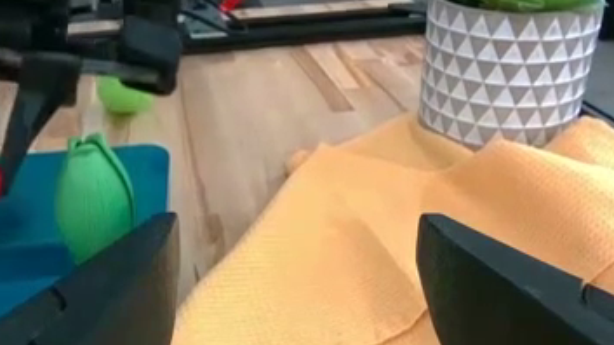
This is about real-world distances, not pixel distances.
[request] Calculate the distance from the spot at pixel column 432, row 49 to the spot at pixel column 261, row 119.
[reply] 17.1cm
[request] How much further from the camera does the spot at pixel column 261, row 119 appear to be than the spot at pixel column 343, row 223?
[reply] 16.2cm
[request] The spot at pixel column 505, row 321: less than 5cm from camera?
[reply] no
[request] Relative to the camera, is the spot at pixel column 432, row 49 nearer than the spot at pixel column 305, row 42?
[reply] yes
[request] What's the z-distance of the spot at pixel column 70, row 115 from the camera?
[reply] 54.8cm
[request] Depth of the spot at pixel column 341, row 316 from the viewer?
[reply] 32.3cm
[request] Quick check: how far is the spot at pixel column 505, row 321 from the spot at pixel column 70, row 115?
[reply] 54.2cm
[request] What distance is there between the spot at pixel column 343, row 223 and the spot at pixel column 305, row 42?
[reply] 40.6cm
